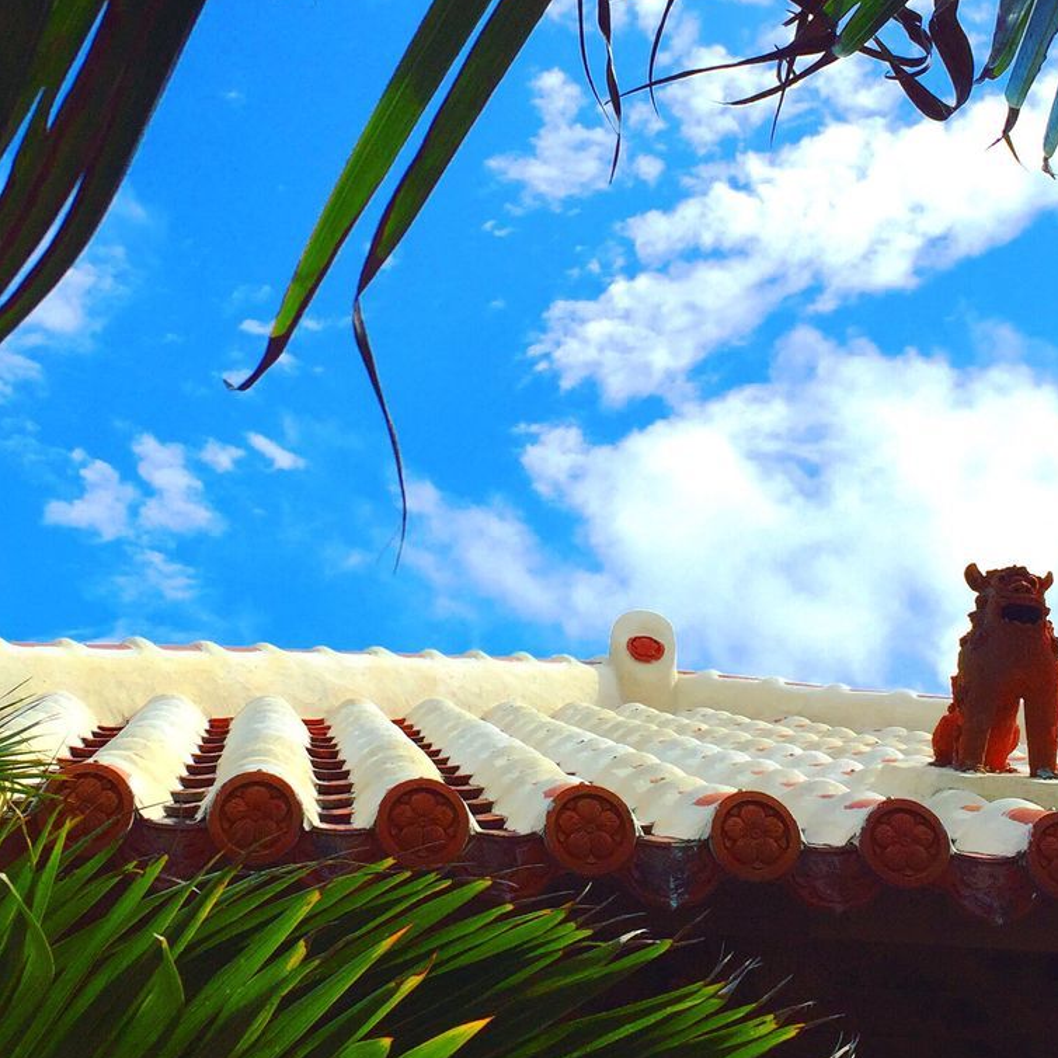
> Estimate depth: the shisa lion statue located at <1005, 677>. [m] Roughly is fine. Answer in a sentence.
I'd estimate 4.5 m.
